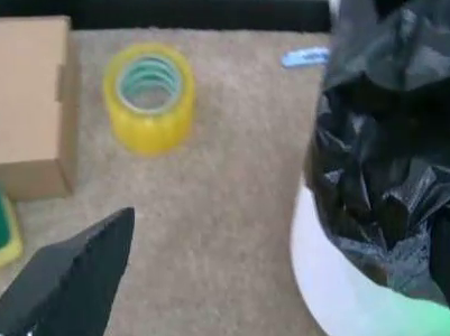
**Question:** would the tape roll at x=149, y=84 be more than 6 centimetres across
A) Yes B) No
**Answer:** A

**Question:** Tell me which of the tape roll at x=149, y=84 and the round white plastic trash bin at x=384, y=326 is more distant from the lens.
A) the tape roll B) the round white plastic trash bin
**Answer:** A

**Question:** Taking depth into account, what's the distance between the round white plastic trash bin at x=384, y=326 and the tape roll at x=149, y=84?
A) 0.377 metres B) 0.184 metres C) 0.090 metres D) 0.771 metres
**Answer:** A

